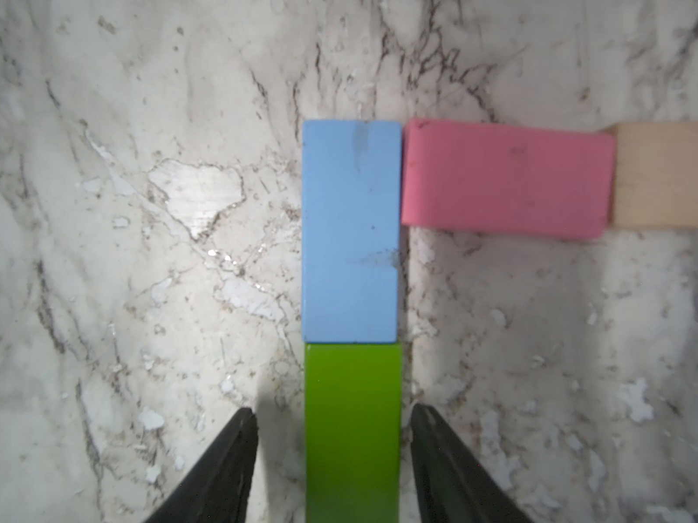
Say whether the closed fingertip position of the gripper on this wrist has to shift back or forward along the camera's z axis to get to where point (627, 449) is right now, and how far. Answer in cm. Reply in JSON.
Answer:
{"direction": "forward", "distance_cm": 1.9}

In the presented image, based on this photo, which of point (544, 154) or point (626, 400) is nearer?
point (544, 154)

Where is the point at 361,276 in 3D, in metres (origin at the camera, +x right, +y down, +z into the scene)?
(0.003, 0.004, 0.087)

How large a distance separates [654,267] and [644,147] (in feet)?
0.14

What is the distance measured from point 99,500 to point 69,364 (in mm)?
47

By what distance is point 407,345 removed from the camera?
0.343 feet

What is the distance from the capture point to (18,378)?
93 millimetres

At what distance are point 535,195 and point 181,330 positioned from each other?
12.0 centimetres

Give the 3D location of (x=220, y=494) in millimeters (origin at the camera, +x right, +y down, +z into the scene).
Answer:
(-32, 54, 70)

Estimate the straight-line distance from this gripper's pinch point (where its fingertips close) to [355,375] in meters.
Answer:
0.02

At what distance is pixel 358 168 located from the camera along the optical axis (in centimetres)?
8.6

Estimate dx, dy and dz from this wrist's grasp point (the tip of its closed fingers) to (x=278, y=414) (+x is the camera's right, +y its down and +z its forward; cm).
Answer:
(-1.8, 0.0, 0.7)

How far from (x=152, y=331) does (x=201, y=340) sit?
0.056 ft

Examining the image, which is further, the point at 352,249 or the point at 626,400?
the point at 626,400

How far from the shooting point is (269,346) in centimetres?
10.0

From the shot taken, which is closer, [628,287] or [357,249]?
[357,249]

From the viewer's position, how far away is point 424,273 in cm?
10.3

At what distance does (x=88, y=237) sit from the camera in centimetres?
9.2

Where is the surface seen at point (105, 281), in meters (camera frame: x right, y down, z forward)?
(-0.083, 0.006, 0.094)

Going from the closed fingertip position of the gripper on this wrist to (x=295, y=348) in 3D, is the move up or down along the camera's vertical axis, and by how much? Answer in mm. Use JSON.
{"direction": "up", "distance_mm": 22}

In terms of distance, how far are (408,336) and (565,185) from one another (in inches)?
2.52

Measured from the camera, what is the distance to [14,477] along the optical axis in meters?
0.10

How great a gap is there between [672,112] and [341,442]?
0.15m

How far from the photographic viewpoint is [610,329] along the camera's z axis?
111mm

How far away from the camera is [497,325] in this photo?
0.11m
